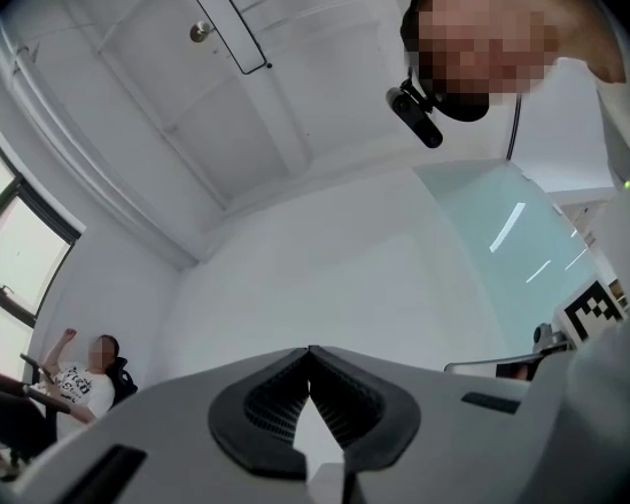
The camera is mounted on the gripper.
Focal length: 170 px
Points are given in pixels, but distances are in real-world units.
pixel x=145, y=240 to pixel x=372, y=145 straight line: 263.7 cm
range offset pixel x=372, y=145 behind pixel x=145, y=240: 68.0 cm
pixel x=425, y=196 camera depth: 100.5 cm
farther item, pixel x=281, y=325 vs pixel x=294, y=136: pixel x=294, y=136
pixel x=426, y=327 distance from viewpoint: 61.6 cm
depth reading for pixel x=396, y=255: 86.6 cm
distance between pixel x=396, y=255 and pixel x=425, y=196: 49.0 cm
